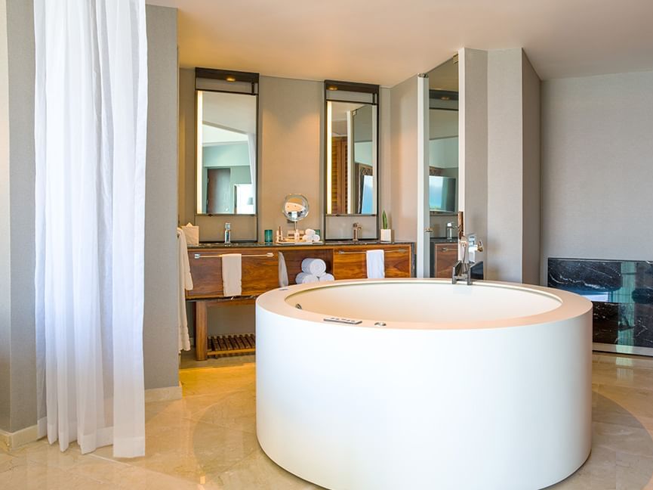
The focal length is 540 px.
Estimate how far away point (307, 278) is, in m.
4.42
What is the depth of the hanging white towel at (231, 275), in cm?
398.2
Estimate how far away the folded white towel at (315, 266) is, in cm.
444.1
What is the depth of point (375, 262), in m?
4.48
